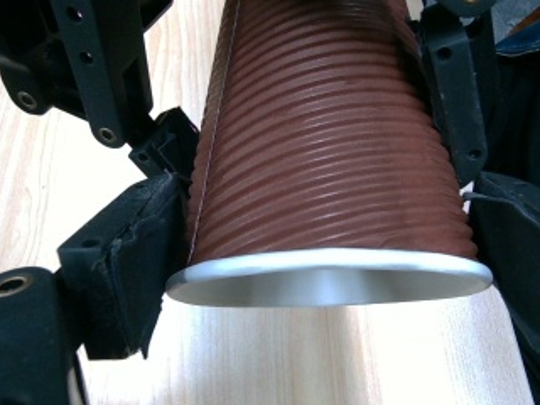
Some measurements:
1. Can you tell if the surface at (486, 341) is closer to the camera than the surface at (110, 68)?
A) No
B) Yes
A)
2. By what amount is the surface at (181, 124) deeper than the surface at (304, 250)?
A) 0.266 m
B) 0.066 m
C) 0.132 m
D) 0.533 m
B)
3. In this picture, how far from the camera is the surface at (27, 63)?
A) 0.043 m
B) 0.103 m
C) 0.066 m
B)
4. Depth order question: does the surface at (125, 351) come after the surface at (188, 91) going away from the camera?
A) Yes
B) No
B)
